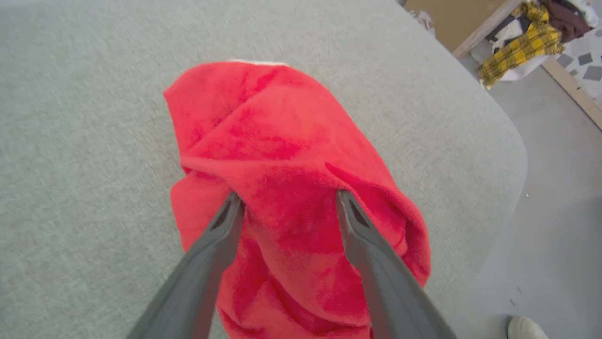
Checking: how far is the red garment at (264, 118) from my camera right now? Looks like 5.5in.
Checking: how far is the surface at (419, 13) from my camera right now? Looks like 32.4in.
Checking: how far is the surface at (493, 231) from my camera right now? Looks like 10.2in.
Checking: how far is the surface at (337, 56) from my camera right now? Looks like 10.7in.
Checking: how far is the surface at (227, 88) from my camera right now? Looks like 6.2in.
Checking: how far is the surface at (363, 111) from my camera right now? Looks like 9.6in.
